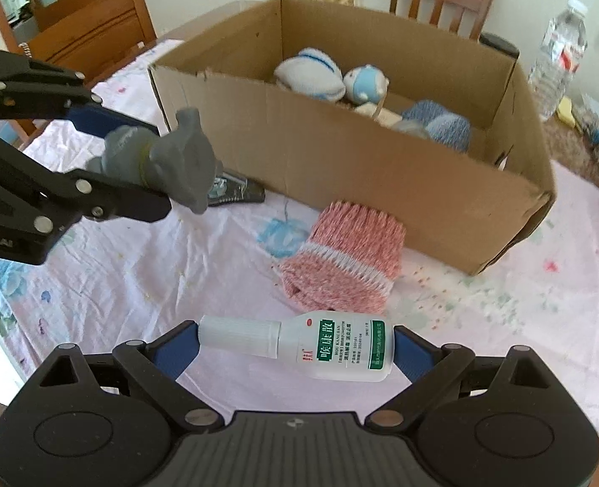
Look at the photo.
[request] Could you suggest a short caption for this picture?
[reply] Robot grippers sort small household items beside a cardboard box.
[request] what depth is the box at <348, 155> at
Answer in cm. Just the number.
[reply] 18.1
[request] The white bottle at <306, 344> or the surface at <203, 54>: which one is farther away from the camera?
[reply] surface at <203, 54>
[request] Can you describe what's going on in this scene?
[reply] Black grippers are at work over a table covered with a pale floral cloth, one holding a white bottle with green labels and another holding a soft grey object. A pink and white knitted item lies on the cloth, and an open cardboard box behind it holds several soft blue, white and grey things. Wooden chairs and a clear plastic bottle can be seen in the background.
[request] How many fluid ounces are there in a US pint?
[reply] 16 fluid ounces
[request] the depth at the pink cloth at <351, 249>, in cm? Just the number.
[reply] 19.2
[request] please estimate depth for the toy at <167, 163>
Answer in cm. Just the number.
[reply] 12.4
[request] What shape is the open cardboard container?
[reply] It is a rectangular box with an open top.
